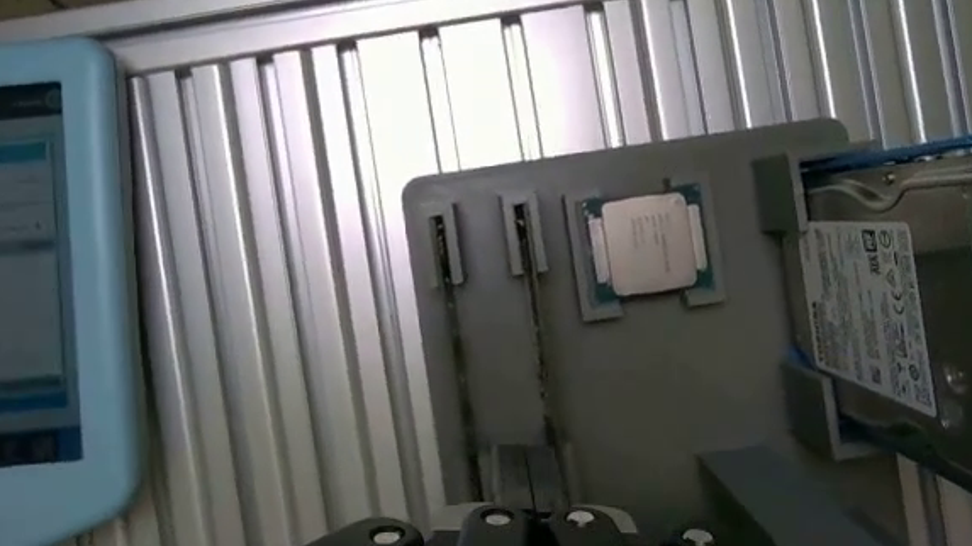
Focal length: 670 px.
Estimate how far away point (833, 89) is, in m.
0.313
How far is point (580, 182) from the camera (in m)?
0.307
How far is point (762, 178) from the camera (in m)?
0.296
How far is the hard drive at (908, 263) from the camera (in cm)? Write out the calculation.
Actual size ≈ 10.4 cm
Endpoints: (908, 150), (908, 455)
Size in pixels = 455 - 150 = 305 px
Depth = focal length * actual size / size in pixels = 670 * 10.4 / 305 = 22.8 cm
